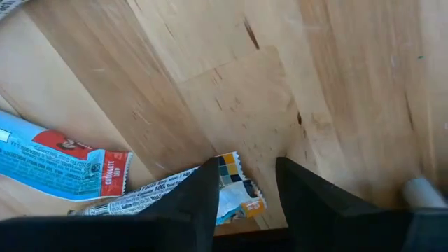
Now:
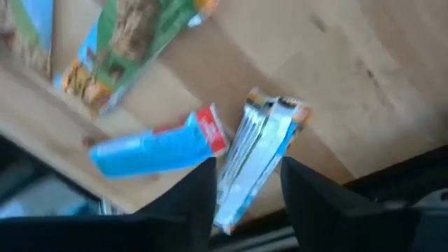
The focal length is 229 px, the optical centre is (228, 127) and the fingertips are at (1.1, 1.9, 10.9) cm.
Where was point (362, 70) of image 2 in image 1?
[293, 112]
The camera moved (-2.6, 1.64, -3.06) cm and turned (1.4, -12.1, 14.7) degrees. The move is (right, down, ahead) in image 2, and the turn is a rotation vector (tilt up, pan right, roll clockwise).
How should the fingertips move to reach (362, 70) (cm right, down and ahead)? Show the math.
Match in image 1: (293, 112)
Lens distortion: small
Without the rotation = (293, 112) rotated by (-1.4, 12.1, -14.7) degrees = (343, 93)
Disparity in y = 93 - 70 = 23 px
Pixels from centre = 93 - 127 = -34 px
Depth = (focal length * move down - pixels from centre * move ahead) / disparity = (229 * 1.64 - (-34) * (-3.06)) / 23 = (375.56 - 104.04) / 23 = 271.52 / 23 = 11.8 cm
Right of the camera = (x - centre x) * depth / focal length = (362 - 228) * 11.8 / 229 = 6.9 cm
Down from the camera = (y - centre y) * depth / focal length = (70 - 127) * 11.8 / 229 = -2.9 cm
From the fingertips = (right, down, depth) - fingertips = (6.9, -2.9, 11.8) - (1.1, 1.9, 10.9) = (5.8, -4.8, 0.9) cm
Between the fingers? no
